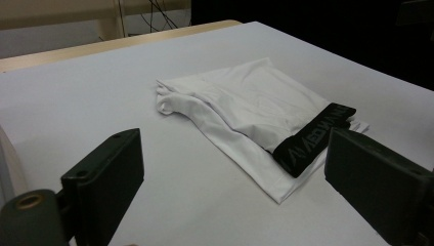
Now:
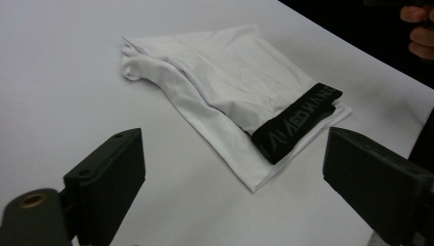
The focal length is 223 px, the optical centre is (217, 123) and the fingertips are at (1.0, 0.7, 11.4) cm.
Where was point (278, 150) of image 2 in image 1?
[298, 164]
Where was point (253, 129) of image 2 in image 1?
[273, 147]
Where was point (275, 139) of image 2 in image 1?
[294, 154]
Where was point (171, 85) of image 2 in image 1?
[199, 116]
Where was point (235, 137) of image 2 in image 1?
[259, 156]
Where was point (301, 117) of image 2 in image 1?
[317, 134]
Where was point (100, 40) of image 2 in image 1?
[139, 84]
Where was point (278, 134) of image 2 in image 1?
[297, 150]
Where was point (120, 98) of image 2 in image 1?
[157, 130]
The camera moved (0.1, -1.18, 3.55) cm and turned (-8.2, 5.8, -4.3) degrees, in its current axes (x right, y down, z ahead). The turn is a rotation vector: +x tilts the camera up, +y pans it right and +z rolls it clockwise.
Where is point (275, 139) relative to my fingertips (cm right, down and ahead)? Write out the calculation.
Match in image 1: (294, 154)
Lens distortion: small
Corrected for the turn = (294, 154) rotated by (8.2, -5.8, 4.3) degrees = (268, 126)
Shift in y = 126 − 139 = -13 px
Pixels from centre = 126 − 123 = 3 px
Depth = (focal length × move down − pixels from centre × move ahead) / shift = (223 × (-1.18) − 3 × 3.55) / (-13) = (-263.14 − 10.65) / (-13) = -273.79 / (-13) = 21.1 cm
Right of the camera = (x − centre x) × depth / focal length = (275 − 217) × 21.1 / 223 = 5.5 cm
Down from the camera = (y − centre y) × depth / focal length = (139 − 123) × 21.1 / 223 = 1.5 cm
From the fingertips = (right, down, depth) − fingertips = (5.5, 1.5, 21.1) − (1.0, 0.7, 11.4) = (4.5, 0.8, 9.7) cm
Would the fingertips close on that exact spot? no
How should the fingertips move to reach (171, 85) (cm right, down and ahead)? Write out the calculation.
Match in image 1: (199, 116)
Lens distortion: small
Corrected for the turn = (199, 116) rotated by (8.2, -5.8, 4.3) degrees = (177, 81)
Shift in x = 177 − 171 = 6 px, too small to triangulate
Depth ≈ 25.9 cm
Right of the camera = (x − centre x) × depth / focal length = (171 − 217) × 25.9 / 223 = -5.3 cm
Down from the camera = (y − centre y) × depth / focal length = (85 − 123) × 25.9 / 223 = -4.4 cm
From the fingertips = (right, down, depth) − fingertips = (-5.3, -4.4, 25.9) − (1.0, 0.7, 11.4) = (-6.3, -5.1, 14.5) cm
Would the fingertips close on that exact spot? no
